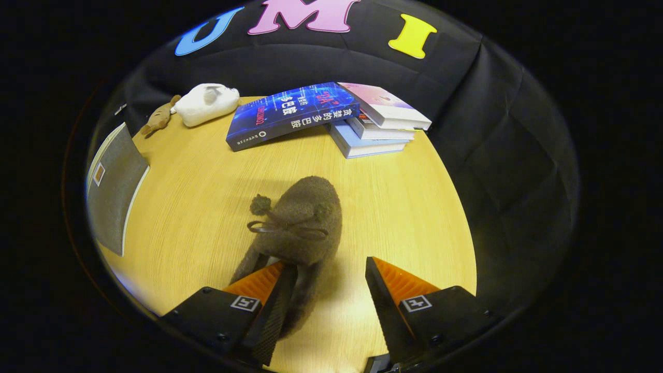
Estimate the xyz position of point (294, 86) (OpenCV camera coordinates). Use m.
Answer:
(-0.154, -0.450, 0.492)

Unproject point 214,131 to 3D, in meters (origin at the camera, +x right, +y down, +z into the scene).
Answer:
(-0.308, -0.178, 0.320)

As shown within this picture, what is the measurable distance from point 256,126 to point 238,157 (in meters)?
0.08

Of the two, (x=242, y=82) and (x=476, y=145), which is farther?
(x=476, y=145)

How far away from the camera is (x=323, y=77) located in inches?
18.64

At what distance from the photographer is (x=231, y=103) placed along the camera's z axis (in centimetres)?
33.2

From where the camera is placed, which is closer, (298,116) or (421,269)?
(421,269)

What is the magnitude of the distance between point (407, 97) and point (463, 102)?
0.874 ft

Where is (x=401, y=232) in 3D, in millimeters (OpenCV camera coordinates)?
(100, 71, 246)

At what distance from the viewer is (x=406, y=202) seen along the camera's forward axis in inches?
11.13

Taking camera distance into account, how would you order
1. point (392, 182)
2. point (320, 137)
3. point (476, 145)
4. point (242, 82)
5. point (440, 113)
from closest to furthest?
point (392, 182), point (320, 137), point (242, 82), point (476, 145), point (440, 113)

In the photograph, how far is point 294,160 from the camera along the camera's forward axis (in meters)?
0.30

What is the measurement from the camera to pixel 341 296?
176 millimetres

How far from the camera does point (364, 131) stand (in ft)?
0.95

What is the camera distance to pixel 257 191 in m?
0.25

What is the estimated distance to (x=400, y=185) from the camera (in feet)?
1.00

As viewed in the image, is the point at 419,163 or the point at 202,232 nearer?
the point at 202,232

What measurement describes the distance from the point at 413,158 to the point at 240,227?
0.38m

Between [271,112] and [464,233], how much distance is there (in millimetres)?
479

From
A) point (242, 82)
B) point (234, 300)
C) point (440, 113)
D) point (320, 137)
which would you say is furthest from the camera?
point (440, 113)

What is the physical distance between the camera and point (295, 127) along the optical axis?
0.29 metres

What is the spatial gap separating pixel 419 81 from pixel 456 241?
668 mm

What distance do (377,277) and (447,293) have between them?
0.178 feet
